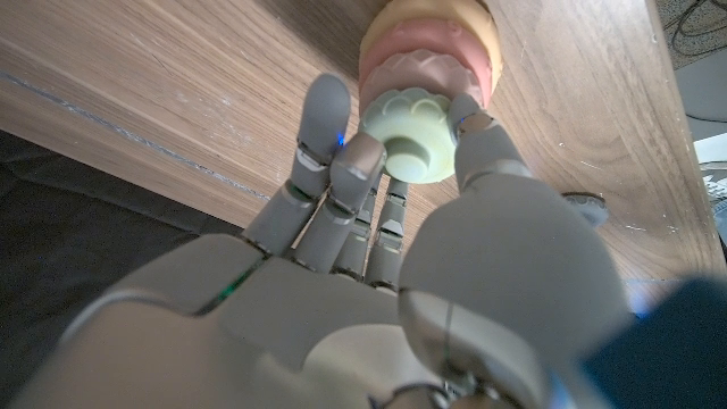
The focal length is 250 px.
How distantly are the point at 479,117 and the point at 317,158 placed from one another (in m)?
0.06

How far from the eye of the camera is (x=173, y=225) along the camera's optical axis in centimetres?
57.0

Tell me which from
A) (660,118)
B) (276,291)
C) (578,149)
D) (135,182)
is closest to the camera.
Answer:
(276,291)

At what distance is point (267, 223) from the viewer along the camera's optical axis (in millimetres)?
88

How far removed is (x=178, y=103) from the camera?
27.8 cm

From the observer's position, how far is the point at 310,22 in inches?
6.72

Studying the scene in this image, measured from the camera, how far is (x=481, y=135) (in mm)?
89

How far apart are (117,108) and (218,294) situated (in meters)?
0.39

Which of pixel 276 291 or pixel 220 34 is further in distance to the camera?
pixel 220 34

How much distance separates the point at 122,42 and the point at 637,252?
0.60m

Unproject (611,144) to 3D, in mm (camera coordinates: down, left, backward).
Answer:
(-50, -192, -200)

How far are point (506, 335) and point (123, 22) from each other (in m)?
0.32

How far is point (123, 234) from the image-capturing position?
1.695 ft

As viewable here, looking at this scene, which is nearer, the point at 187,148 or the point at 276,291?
the point at 276,291

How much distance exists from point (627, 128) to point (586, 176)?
5.7 centimetres

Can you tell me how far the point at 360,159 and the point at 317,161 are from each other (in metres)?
0.02

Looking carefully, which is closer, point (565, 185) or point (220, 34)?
point (220, 34)

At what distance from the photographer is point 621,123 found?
18.2 cm

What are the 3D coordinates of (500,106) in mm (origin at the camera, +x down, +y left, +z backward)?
(-75, -101, -192)

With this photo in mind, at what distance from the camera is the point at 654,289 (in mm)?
417

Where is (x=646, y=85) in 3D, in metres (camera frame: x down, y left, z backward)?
(-0.073, -0.173, -0.157)

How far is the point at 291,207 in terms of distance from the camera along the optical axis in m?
0.09

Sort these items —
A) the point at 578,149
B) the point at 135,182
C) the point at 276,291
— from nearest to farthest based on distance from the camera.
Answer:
the point at 276,291 < the point at 578,149 < the point at 135,182
